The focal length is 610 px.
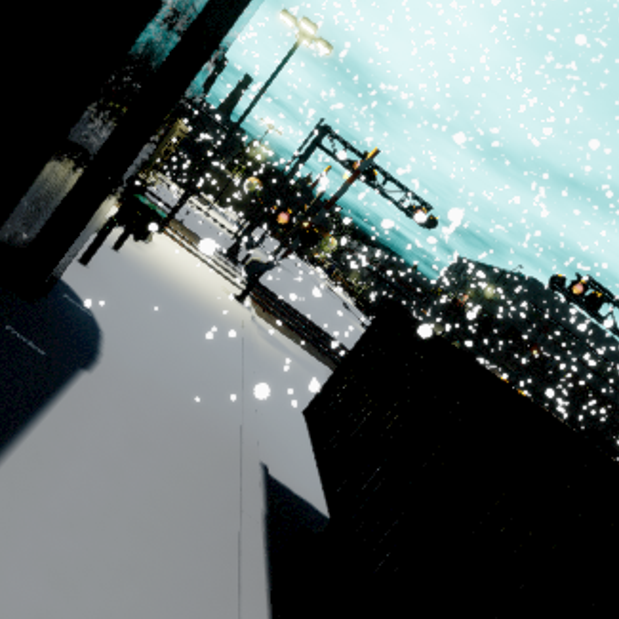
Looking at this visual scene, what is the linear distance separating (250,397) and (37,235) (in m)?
5.74

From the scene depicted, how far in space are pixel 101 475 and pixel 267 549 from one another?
9.01 ft

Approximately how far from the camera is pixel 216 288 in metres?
21.5

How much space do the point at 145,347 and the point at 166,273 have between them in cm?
729

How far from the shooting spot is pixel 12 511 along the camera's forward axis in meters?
5.07

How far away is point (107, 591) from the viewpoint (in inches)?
202

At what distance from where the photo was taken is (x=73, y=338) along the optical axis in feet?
29.3

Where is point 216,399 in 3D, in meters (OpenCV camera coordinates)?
(-1.74, 1.58, 11.22)

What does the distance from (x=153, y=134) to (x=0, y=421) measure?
182 inches

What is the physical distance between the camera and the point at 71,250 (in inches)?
354

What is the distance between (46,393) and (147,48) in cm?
444

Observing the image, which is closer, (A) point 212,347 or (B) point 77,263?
(B) point 77,263

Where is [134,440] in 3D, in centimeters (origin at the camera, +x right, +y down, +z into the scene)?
(-220, 160, 762)

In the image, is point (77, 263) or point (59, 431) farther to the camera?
point (77, 263)

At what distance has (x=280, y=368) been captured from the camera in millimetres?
18828

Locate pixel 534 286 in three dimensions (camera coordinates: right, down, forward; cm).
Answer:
(2380, -287, 6904)

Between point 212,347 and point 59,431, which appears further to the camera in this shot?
point 212,347

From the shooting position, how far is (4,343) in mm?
7290

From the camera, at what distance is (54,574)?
191 inches

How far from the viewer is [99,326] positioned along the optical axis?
33.2ft

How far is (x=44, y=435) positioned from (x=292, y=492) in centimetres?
541

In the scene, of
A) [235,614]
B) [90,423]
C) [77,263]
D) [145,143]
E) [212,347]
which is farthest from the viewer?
[212,347]

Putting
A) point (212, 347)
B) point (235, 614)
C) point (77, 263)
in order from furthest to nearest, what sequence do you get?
1. point (212, 347)
2. point (77, 263)
3. point (235, 614)
